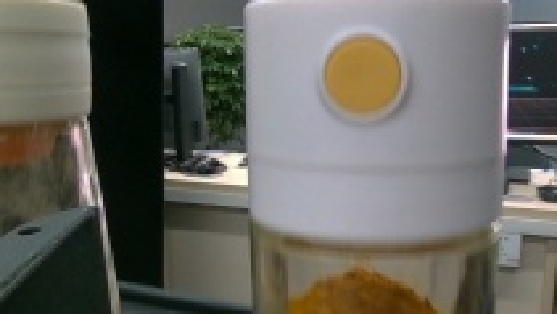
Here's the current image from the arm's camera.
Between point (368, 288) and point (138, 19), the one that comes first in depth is point (368, 288).
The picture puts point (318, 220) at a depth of 0.4 ft.
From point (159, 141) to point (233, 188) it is 0.8 ft.
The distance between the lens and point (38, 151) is 0.6 ft.
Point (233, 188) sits 5.5 ft from the camera.
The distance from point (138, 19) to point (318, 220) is 5.2 ft.
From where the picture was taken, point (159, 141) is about 5.2 ft away.
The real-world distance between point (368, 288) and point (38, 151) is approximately 0.4 ft.
